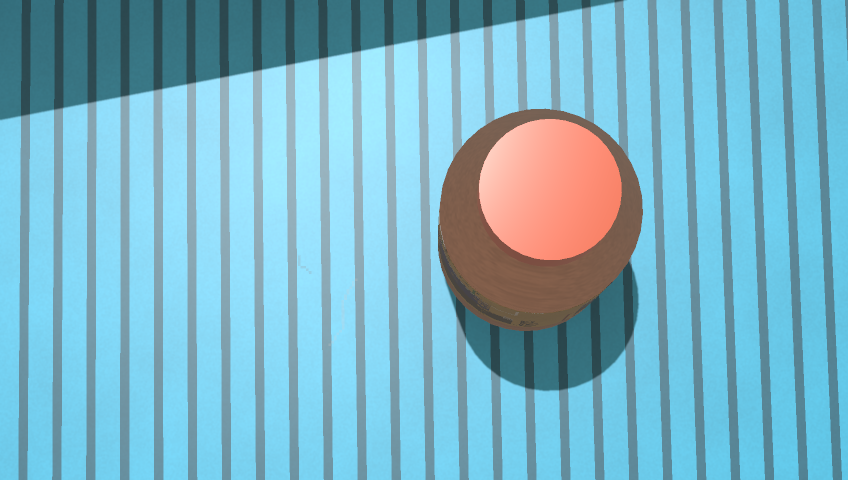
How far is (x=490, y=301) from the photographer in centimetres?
43.4

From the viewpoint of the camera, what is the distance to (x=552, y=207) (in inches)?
15.54

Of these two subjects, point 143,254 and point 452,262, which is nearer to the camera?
point 452,262

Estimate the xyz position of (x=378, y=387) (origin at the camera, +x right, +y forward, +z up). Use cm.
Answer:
(-1.2, 48.8, -3.8)

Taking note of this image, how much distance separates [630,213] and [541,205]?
0.03 metres

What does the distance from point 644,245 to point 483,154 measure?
0.09 metres

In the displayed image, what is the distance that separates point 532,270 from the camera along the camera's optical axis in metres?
0.41

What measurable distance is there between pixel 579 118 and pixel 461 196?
34 millimetres

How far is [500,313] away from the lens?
0.45m

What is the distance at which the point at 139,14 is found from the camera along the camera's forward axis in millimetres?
500

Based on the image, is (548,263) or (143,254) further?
(143,254)

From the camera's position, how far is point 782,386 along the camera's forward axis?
48.8 cm

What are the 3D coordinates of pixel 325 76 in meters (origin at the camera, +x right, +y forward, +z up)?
(-0.026, 0.498, 0.043)

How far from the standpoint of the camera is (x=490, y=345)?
48.9cm

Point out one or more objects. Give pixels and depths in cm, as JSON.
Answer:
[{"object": "bottle", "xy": [537, 218], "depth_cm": 39.4}]

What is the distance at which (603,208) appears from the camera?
0.40 metres

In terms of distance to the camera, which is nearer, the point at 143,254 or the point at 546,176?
the point at 546,176
